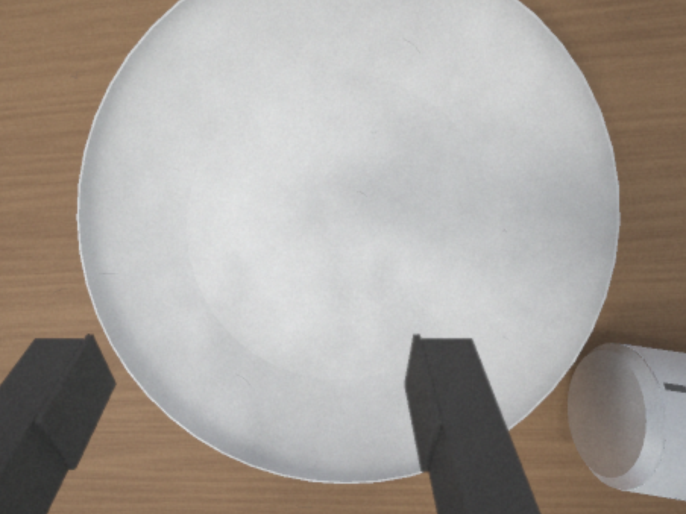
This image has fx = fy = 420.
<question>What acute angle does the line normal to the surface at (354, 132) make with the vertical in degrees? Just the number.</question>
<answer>0</answer>
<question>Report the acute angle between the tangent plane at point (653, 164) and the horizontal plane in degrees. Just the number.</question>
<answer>0</answer>
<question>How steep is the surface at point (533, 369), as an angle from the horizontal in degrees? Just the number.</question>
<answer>36</answer>
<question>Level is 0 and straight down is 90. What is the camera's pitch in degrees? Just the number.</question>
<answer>82</answer>
